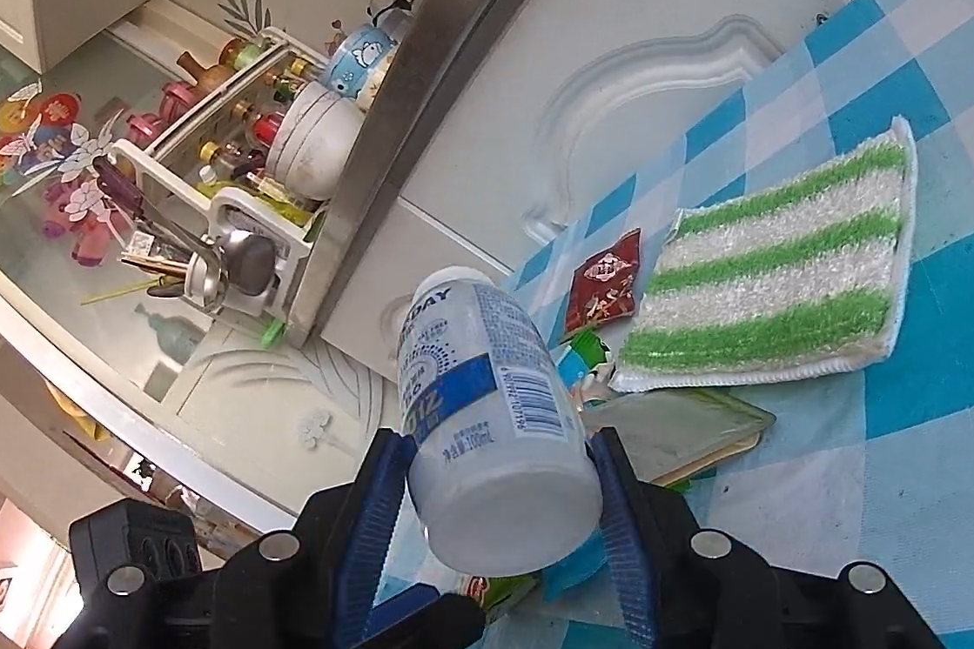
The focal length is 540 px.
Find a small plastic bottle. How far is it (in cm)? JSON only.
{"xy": [490, 419], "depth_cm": 10.3}
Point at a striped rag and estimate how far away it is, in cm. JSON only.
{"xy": [777, 273], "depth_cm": 16.1}
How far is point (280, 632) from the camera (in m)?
0.058
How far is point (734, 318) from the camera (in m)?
0.170
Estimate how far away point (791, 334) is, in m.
0.142
